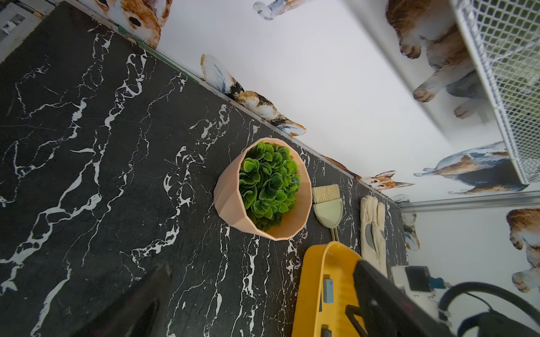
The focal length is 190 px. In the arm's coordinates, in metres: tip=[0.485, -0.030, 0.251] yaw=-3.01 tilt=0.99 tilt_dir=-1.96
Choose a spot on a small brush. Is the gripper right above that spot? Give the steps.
Small brush: at (327, 204)
Spot straight below the gripper: (167, 249)
Offset right in the image ~ 0.370 m
Offset up in the image ~ 0.091 m
Image right, in the arm's axes = (cos(yaw), sin(yaw)) = (cos(-3.01), sin(-3.01)) = (-0.991, -0.131)
Image up, in the arm's axes = (-sin(yaw), cos(yaw)) = (0.131, -0.991)
Move = offset right * image right + offset up * image up = 0.370 * (-0.991, -0.131) + 0.091 * (0.131, -0.991) = (-0.355, -0.139) m
Target = tip + move = (0.485, -0.030) + (-0.355, -0.139) = (0.130, -0.169) m
Distance to move = sqrt((-0.355)**2 + (-0.139)**2) = 0.381 m
Lined up (within 0.02 m)? 0.381 >= 0.02, so no
